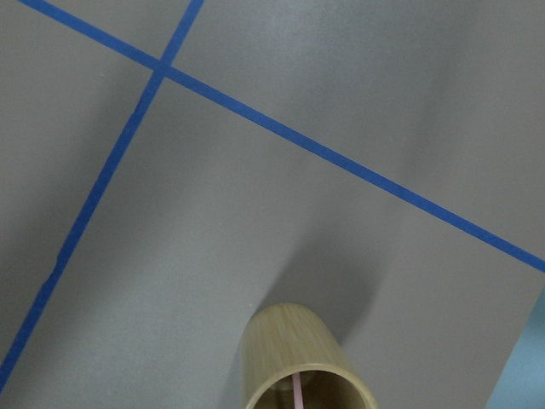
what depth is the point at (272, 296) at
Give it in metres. approximately 0.344m
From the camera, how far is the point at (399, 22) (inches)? approximately 13.8in
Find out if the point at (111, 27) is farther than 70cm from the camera no
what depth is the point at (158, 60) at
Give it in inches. approximately 13.1in
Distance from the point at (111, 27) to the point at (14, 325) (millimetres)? approximately 261mm
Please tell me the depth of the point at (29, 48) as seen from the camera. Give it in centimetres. approximately 32.3cm
